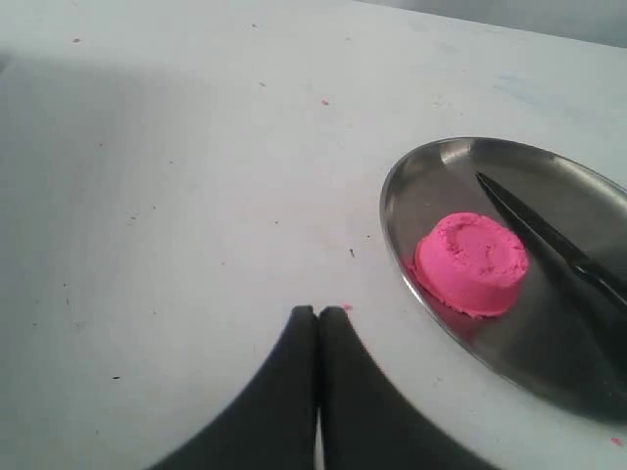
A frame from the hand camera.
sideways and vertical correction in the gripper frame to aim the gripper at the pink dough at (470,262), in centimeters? 10 centimetres right, then 6 centimetres down
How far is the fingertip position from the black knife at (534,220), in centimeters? 33 centimetres
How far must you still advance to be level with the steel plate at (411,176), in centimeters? 28 centimetres
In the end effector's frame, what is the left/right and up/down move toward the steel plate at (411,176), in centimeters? 8 centimetres right, then 4 centimetres down
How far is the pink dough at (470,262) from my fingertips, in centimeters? 21 centimetres
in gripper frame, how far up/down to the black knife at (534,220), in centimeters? 7 centimetres down
